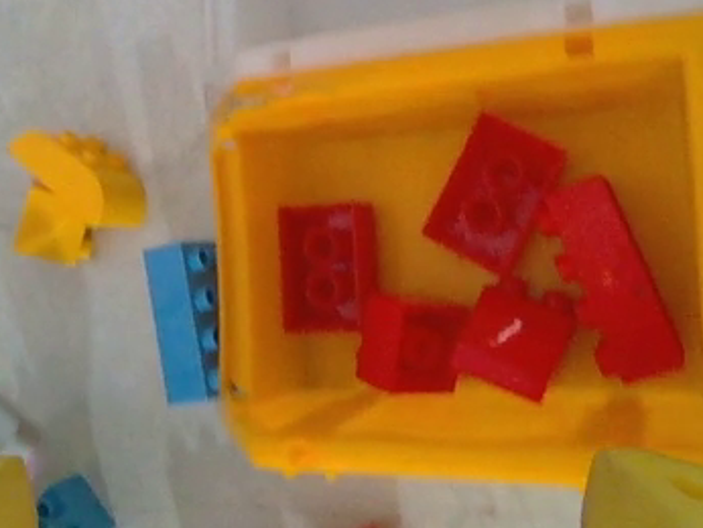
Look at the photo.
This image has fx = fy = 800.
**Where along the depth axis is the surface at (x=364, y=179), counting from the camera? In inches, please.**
12.4 inches.

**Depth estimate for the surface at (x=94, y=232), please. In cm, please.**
Maybe 37.0 centimeters.

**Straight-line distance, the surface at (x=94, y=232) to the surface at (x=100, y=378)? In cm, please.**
The distance is about 6.8 centimeters.

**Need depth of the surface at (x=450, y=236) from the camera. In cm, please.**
I'd estimate 28.5 centimeters.

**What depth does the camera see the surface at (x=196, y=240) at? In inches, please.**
13.8 inches, roughly.

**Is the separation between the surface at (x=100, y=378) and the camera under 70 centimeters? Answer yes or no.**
Yes

